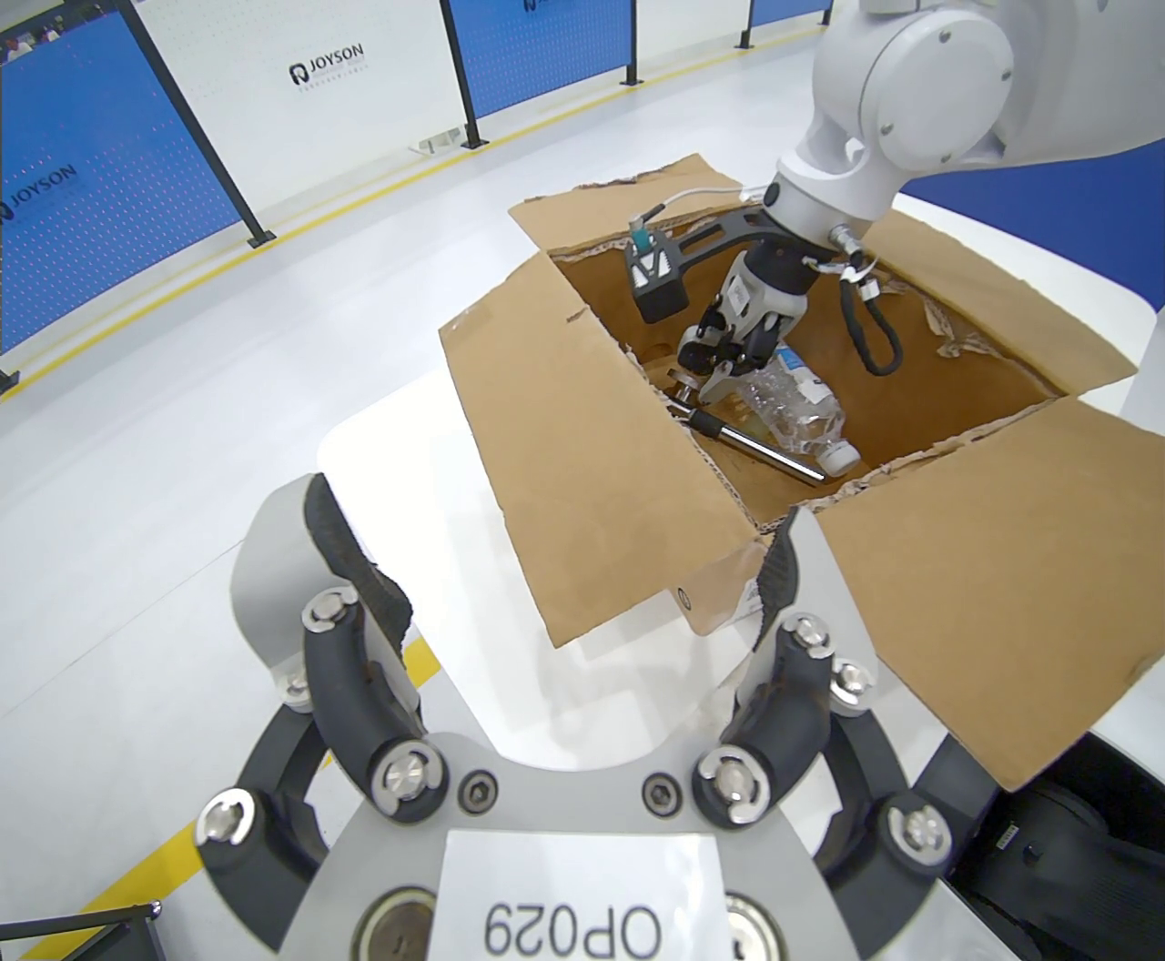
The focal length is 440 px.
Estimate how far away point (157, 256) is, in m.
1.985
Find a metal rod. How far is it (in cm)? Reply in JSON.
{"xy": [220, 171], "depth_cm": 193.8}
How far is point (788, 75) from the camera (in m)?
2.960
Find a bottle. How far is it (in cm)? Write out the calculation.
Pixel: (798, 409)
Edges: (775, 439), (832, 392)
Size in pixels = sqrt((832 - 775)^2 + (439 - 392)^2) = 74 px
Physical size ≈ 6.5 cm
Distance from the camera = focal length * physical size / size in pixels = 440 * 6.5 / 74 = 38.6 cm
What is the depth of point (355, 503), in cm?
43.1
